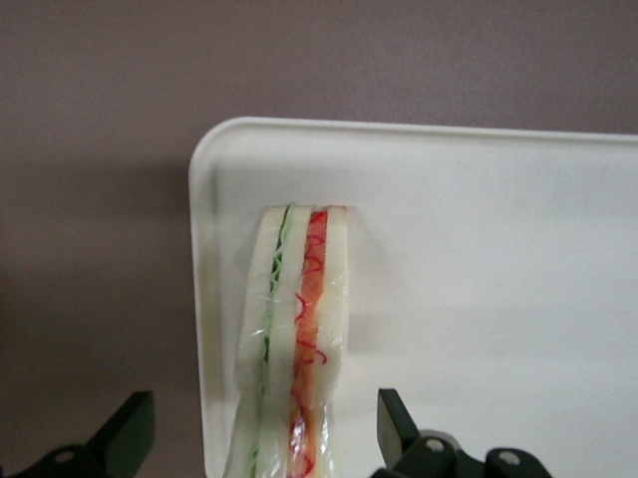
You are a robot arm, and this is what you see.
Given the tray seen at x=478, y=289 and the spot at x=266, y=64, return the one closer to the camera.
spot at x=266, y=64

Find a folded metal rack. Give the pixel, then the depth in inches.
Folded metal rack not found.

